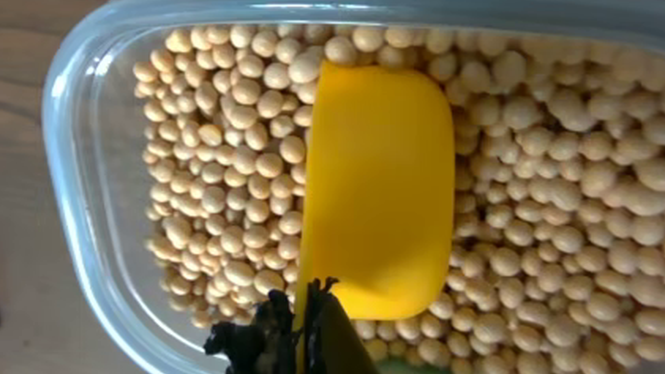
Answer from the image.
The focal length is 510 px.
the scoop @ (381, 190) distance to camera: 11.0 cm
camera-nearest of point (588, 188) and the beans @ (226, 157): Point (588, 188)
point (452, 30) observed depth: 10.8 cm
